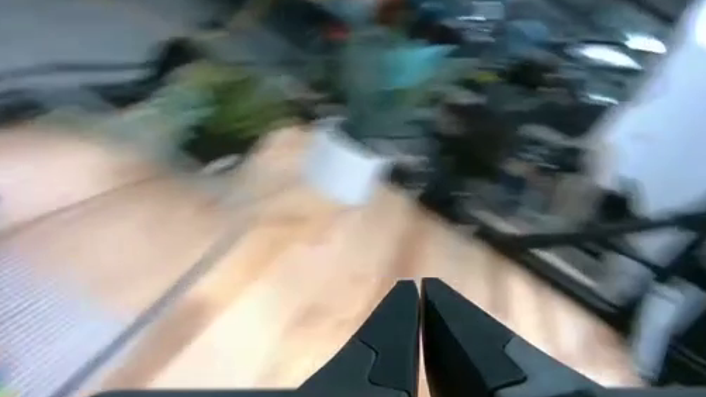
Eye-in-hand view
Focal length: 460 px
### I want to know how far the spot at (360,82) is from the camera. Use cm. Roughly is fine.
52 centimeters

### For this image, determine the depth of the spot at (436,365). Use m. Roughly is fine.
0.08 meters

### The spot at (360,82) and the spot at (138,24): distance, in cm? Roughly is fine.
331 centimeters

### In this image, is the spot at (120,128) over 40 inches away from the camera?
No

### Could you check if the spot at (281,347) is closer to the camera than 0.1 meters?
No

